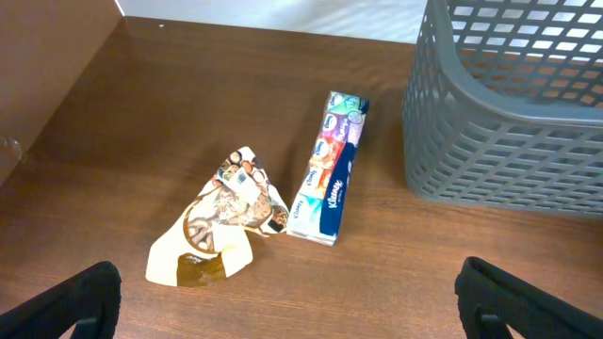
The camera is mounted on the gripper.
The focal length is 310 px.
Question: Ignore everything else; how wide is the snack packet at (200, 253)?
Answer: 117 mm

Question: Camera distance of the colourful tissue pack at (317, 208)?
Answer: 440 mm

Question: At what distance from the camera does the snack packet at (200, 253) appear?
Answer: 423 mm

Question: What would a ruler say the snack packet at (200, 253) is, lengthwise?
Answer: 191 mm

